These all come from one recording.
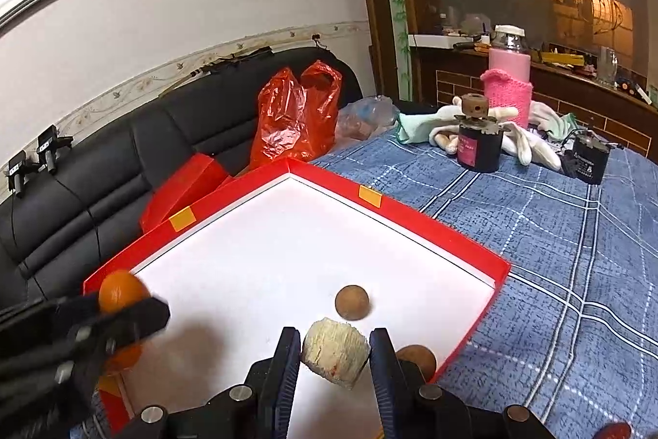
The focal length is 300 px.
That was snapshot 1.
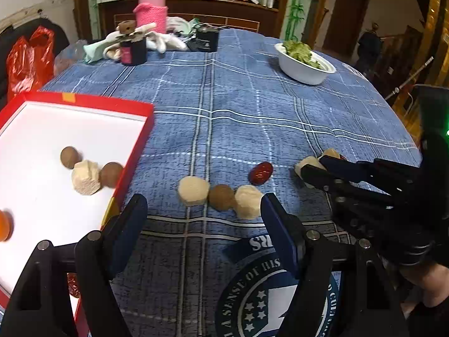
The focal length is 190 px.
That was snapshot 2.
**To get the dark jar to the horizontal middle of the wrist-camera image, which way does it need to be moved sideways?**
right

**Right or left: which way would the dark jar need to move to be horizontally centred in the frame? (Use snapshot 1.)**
left

